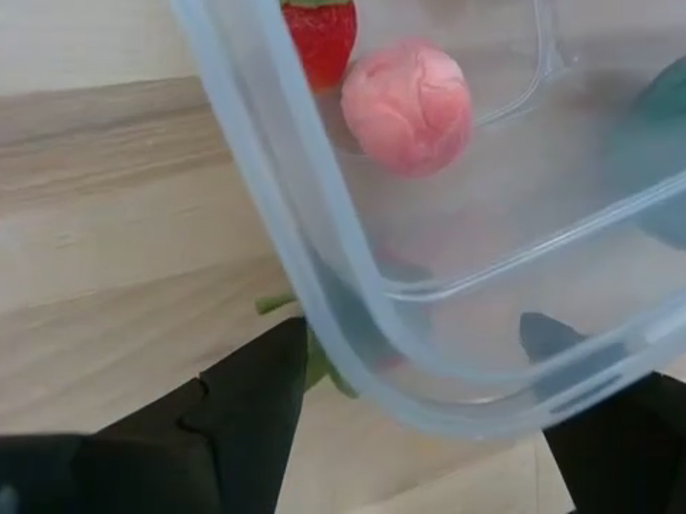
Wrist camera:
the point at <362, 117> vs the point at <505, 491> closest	The point at <362, 117>.
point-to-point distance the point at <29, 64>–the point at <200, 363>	0.079 m.
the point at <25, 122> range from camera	0.105 m.
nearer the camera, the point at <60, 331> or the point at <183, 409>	The point at <183, 409>.
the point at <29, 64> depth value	0.103 m.
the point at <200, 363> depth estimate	0.128 m.
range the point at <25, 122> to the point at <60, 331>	0.049 m.
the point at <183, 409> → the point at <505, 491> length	0.153 m.
